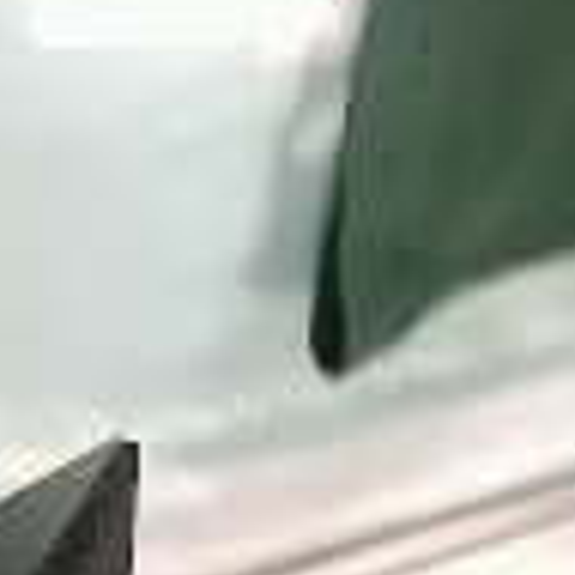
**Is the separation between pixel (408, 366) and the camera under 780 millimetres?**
Yes.

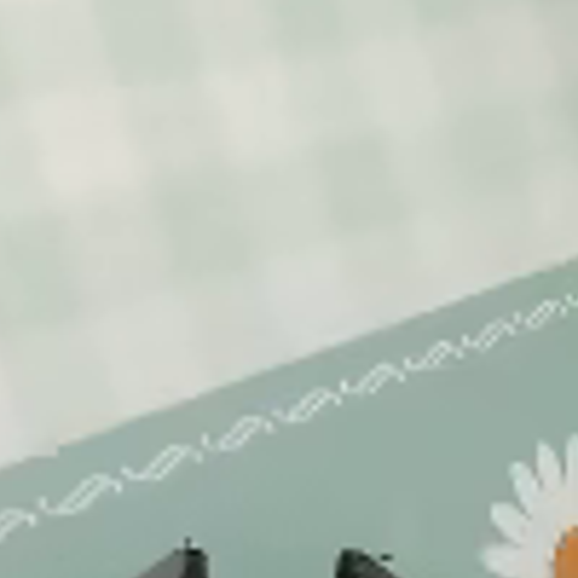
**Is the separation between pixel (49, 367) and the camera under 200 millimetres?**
No.

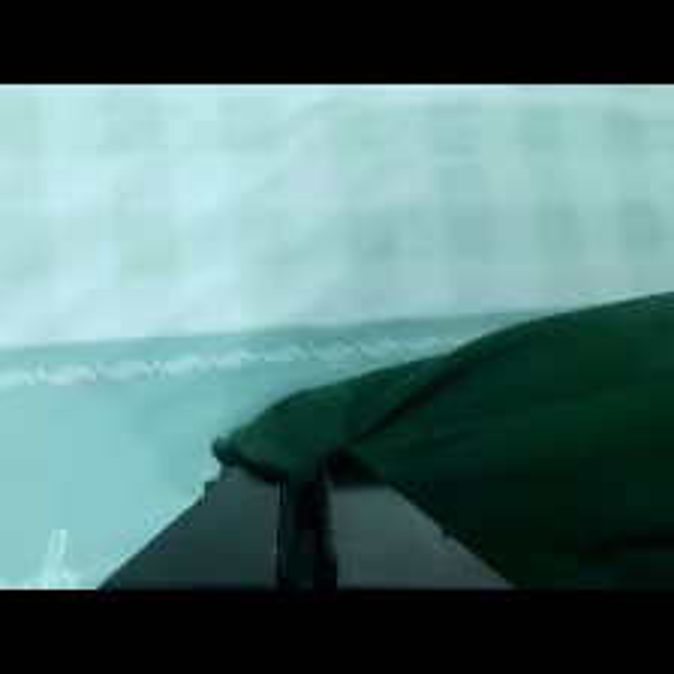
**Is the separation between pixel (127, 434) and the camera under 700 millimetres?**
Yes.

